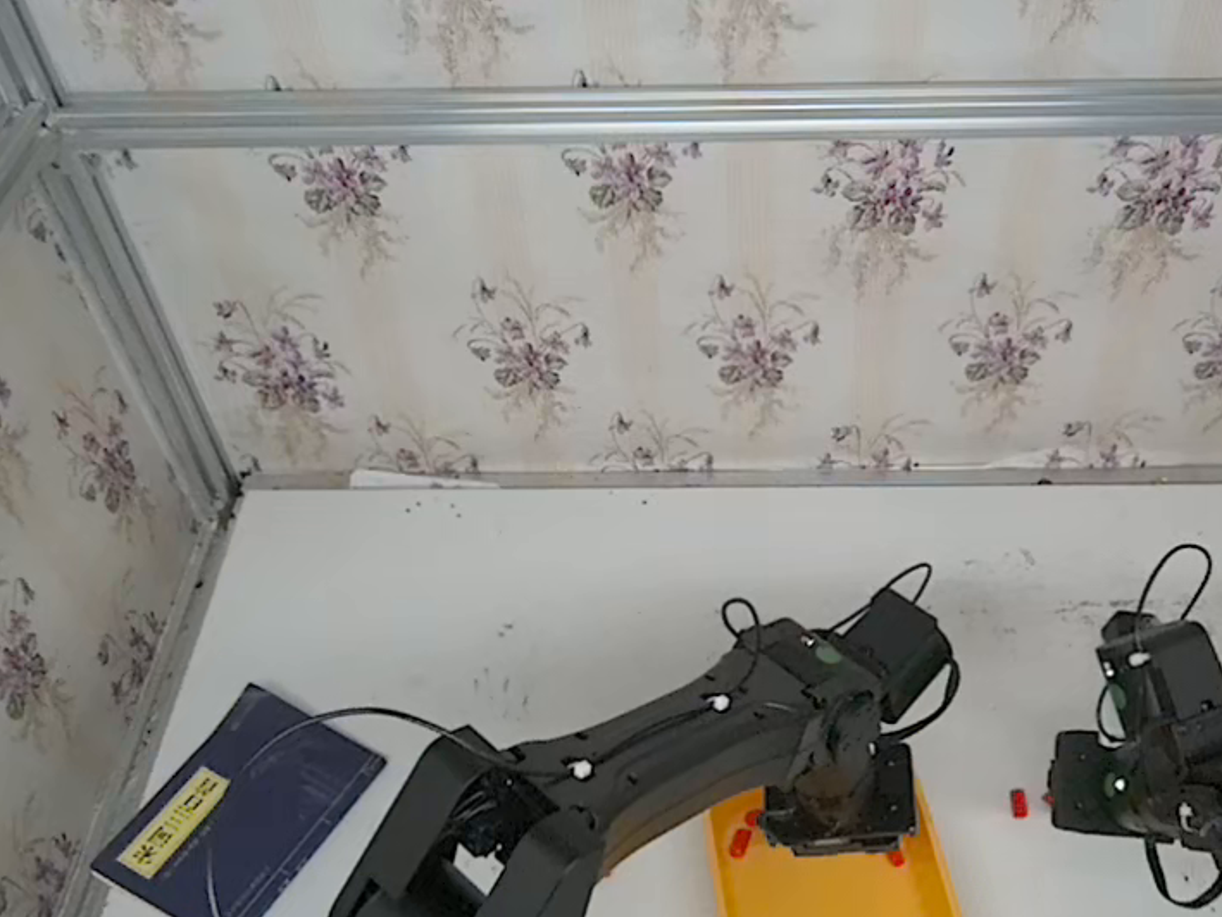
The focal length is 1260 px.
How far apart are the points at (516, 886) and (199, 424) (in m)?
0.849
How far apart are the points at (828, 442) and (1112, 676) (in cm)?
56.4
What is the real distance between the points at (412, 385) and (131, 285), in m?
0.245
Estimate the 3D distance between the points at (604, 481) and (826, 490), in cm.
22.2
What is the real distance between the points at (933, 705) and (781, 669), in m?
0.159
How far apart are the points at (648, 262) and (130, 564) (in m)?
0.535
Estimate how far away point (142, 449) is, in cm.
114.6
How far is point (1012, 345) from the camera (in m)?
1.175
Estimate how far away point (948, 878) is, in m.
0.957
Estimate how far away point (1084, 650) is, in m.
1.104
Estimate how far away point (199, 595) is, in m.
1.200
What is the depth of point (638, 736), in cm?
59.6
